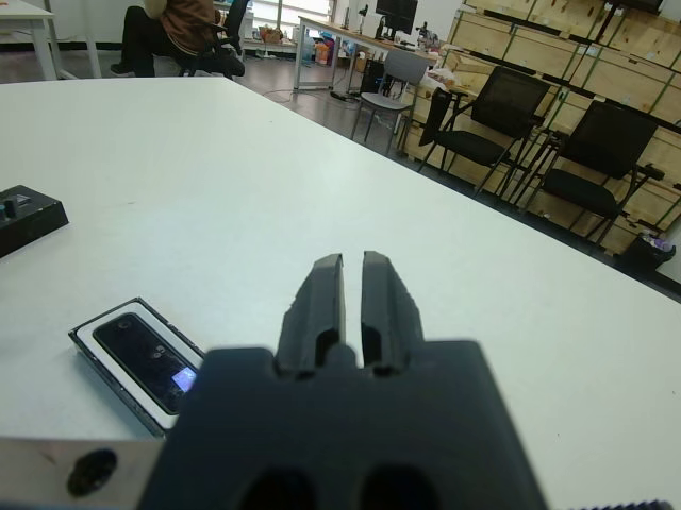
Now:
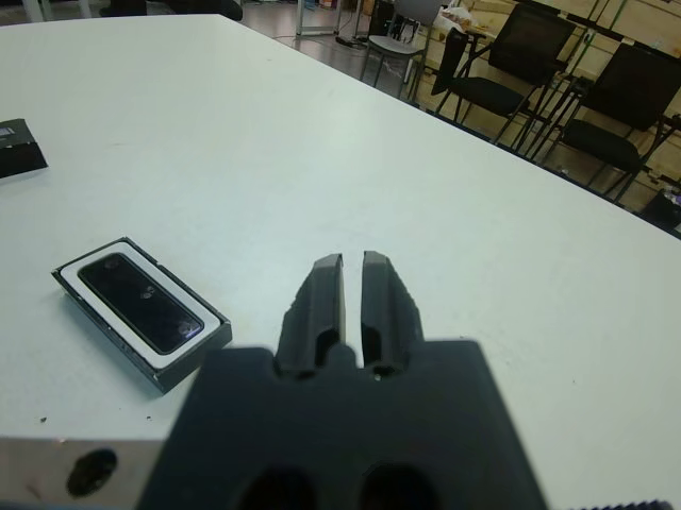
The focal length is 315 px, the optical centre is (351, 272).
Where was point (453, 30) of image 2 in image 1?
[438, 89]
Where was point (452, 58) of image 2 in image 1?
[438, 114]
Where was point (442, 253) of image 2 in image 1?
[431, 307]
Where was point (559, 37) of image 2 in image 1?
[535, 95]
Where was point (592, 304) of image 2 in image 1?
[572, 355]
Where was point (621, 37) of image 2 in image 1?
[593, 95]
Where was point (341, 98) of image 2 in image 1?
[336, 157]
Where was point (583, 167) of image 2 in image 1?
[564, 212]
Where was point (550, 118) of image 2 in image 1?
[530, 167]
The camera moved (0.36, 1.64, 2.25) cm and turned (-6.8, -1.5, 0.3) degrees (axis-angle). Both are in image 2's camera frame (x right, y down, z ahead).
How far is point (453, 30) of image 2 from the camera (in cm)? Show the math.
In image 1: (438, 89)
Lens distortion: small
With the camera's turn undone = (438, 89) rotated by (6.8, 1.5, -0.3) degrees = (453, 33)
Shift in y = 33 - 30 = 3 px, too small to triangulate
Estimated depth: about 206.5 cm
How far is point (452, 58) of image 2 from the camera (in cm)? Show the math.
In image 1: (438, 114)
Lens distortion: small
With the camera's turn undone = (438, 114) rotated by (6.8, 1.5, -0.3) degrees = (453, 62)
Shift in y = 62 - 58 = 4 px, too small to triangulate
Estimated depth: about 216.7 cm
